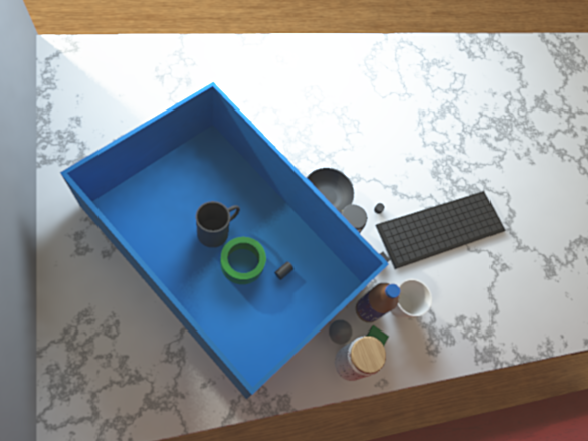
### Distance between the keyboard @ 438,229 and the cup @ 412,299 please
0.22 m

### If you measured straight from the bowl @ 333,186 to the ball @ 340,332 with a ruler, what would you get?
0.40 m

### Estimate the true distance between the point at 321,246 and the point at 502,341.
0.53 m

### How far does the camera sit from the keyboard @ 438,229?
1.31 m

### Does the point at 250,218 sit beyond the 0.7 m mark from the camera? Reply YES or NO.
YES

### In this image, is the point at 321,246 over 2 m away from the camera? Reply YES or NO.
NO

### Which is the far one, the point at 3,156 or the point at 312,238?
The point at 312,238

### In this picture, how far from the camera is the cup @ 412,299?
1.22 m

